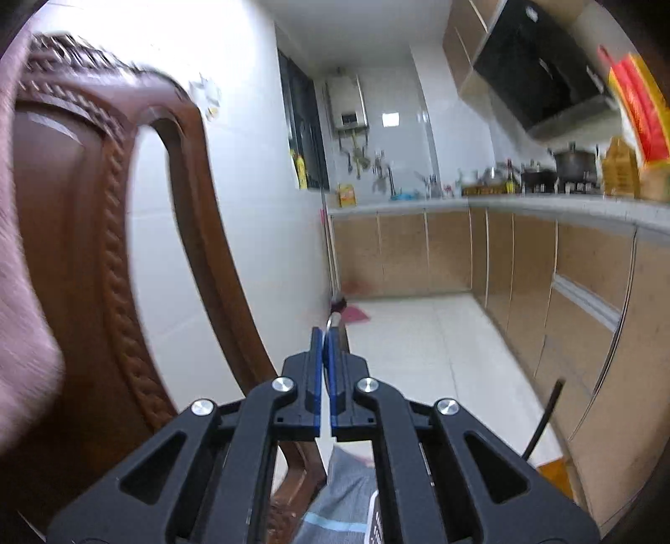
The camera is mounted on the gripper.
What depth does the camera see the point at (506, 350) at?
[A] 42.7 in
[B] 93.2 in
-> A
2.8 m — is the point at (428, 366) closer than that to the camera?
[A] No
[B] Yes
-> B
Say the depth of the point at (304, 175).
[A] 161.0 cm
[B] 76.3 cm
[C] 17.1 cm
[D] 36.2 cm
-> A
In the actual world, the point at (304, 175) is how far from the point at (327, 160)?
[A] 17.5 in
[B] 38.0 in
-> B
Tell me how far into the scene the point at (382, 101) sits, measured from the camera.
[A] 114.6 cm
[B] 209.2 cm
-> B
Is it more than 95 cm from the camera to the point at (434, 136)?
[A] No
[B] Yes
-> B
